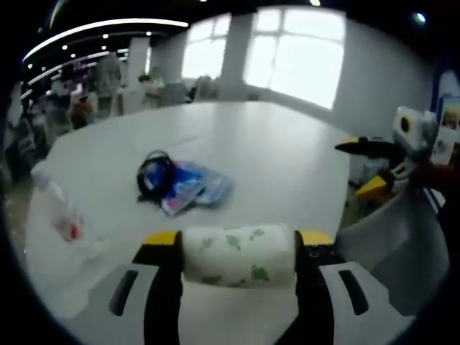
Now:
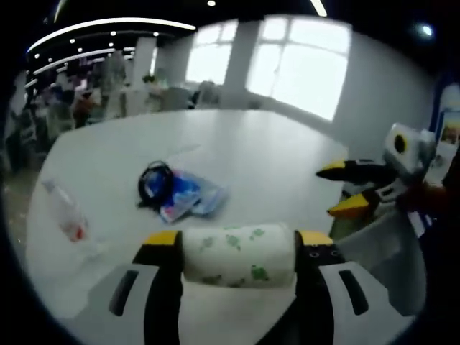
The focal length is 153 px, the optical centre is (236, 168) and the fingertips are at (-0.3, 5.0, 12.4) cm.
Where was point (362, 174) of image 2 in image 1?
[374, 150]
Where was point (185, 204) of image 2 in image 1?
[188, 194]
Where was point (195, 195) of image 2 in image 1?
[198, 184]
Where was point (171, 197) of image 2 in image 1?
[172, 187]
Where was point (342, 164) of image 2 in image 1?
[356, 139]
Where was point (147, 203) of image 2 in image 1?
[147, 196]
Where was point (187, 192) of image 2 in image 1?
[189, 181]
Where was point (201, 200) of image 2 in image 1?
[205, 189]
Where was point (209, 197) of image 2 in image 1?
[213, 186]
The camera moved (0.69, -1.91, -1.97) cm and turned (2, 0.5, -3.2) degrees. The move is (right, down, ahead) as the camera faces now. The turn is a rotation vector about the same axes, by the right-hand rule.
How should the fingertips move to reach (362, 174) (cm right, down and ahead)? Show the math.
Same point in image 1: (374, 150)
Lens distortion: too large to triangulate
Depth by eye ≈ 17.3 cm
Right of the camera ≈ 19.2 cm
Down from the camera ≈ 0.8 cm
Offset = (right, down, depth) - fingertips = (19.2, 0.8, 17.3) - (-0.3, 5.0, 12.4) = (19.5, -4.2, 4.9) cm
Between the fingers? no
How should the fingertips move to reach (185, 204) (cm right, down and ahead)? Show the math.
Same point in image 1: (188, 194)
Lens distortion: small
Corrected for the turn = (188, 194) rotated by (-2, -0.5, 3.2) degrees = (185, 197)
Shift in y = 197 - 204 = -7 px, too small to triangulate
Depth by eye ≈ 30.6 cm
Right of the camera ≈ -10.9 cm
Down from the camera ≈ 7.5 cm
Offset = (right, down, depth) - fingertips = (-10.9, 7.5, 30.6) - (-0.3, 5.0, 12.4) = (-10.6, 2.5, 18.2) cm
Between the fingers? no
